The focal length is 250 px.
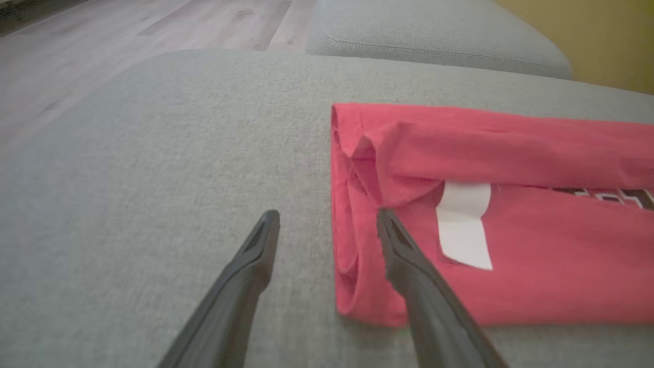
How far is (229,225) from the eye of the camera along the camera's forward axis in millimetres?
137

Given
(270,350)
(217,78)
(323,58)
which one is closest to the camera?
(270,350)

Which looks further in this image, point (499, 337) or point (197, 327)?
point (499, 337)

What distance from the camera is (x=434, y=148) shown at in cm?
13.0

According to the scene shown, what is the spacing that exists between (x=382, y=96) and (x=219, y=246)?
189 millimetres

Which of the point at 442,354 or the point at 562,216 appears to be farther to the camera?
the point at 562,216

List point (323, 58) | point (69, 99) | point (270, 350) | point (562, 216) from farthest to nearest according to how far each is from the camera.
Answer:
point (69, 99)
point (323, 58)
point (562, 216)
point (270, 350)

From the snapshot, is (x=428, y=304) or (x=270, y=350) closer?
(x=428, y=304)

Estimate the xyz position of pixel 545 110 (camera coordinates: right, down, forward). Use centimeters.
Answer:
(20.8, -7.8, 22.9)

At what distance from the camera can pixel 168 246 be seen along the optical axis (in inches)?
5.06

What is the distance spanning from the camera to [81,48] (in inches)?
45.80

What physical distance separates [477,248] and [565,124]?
13.0 centimetres

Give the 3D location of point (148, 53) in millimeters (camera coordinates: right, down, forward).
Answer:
(-831, -653, 1139)

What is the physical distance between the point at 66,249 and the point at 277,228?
12.4 centimetres

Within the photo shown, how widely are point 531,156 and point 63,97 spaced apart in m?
1.36

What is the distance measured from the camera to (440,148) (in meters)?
0.13

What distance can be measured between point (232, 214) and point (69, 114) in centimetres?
21.0

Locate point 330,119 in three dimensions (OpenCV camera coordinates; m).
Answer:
(0.003, -0.054, 0.186)

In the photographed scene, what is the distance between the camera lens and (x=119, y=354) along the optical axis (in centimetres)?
9.9

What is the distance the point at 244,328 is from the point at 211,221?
82 mm

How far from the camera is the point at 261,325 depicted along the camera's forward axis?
0.353 feet

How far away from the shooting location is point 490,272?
117 millimetres

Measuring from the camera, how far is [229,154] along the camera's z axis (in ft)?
0.57
